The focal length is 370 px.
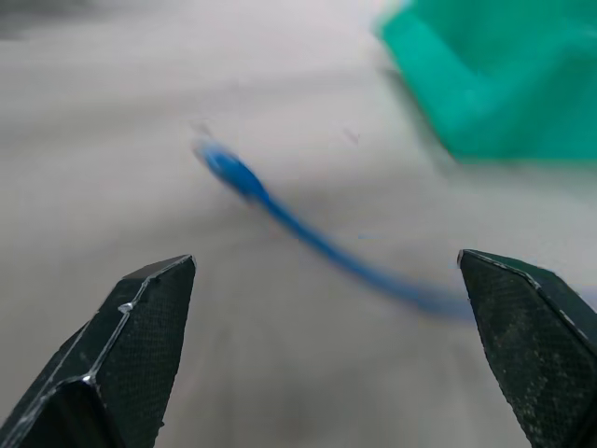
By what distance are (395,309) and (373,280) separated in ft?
0.047

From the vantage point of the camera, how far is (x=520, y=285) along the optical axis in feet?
0.240

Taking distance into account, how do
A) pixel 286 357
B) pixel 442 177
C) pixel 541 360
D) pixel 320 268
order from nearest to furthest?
1. pixel 541 360
2. pixel 286 357
3. pixel 320 268
4. pixel 442 177

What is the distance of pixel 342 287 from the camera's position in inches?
4.73

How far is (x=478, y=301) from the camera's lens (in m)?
0.090

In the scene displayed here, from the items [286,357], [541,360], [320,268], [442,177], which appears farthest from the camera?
[442,177]

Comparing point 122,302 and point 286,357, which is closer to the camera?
point 122,302

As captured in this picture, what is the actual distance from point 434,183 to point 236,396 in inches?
5.23

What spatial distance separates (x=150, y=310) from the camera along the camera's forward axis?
7.4 cm

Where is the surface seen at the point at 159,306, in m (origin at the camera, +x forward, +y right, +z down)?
(0.078, -0.029, 0.017)

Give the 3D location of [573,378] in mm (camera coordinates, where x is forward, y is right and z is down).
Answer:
(60, 46, 25)

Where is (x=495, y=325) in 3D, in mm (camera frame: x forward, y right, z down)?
(83, 46, 23)

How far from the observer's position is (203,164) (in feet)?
0.525

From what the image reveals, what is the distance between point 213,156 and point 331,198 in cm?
5.6

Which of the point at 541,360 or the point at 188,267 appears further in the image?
the point at 188,267

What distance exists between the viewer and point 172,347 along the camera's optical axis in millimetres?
83

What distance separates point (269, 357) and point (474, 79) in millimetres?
154

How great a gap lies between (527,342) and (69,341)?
0.281ft

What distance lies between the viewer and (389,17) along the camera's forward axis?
0.227 metres

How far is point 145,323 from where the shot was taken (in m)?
0.071

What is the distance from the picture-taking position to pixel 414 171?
17.7 centimetres

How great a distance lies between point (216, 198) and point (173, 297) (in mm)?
68

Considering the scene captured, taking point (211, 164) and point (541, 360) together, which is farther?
point (211, 164)
